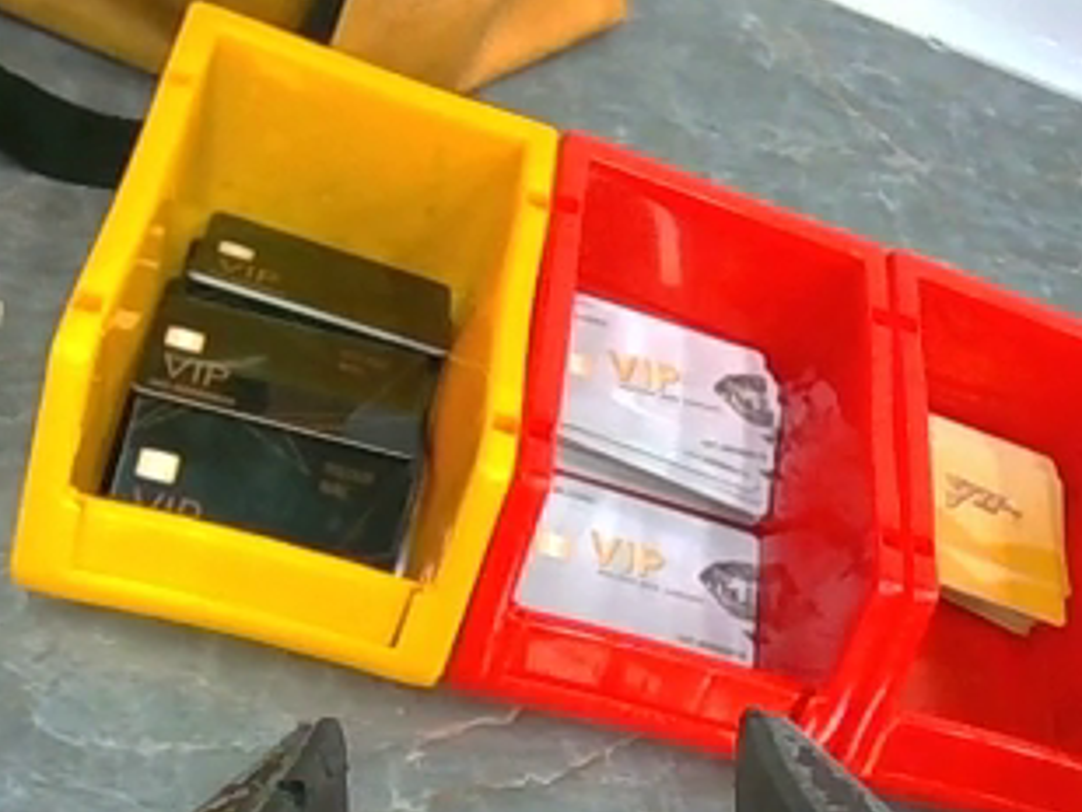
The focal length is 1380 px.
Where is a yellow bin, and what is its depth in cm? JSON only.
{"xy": [274, 131], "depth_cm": 43.2}
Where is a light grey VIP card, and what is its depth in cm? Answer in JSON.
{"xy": [618, 561], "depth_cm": 45.8}
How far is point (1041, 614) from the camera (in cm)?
48.5
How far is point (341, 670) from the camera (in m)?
0.41
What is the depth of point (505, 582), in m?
0.38
